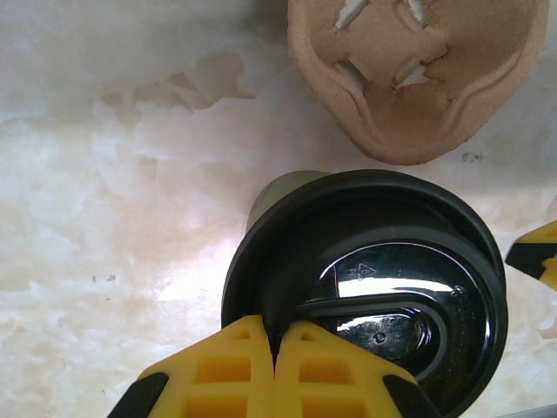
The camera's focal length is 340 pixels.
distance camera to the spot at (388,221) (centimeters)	8
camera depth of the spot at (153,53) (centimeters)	17
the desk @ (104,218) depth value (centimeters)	19
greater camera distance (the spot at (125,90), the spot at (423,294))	spot at (125,90)
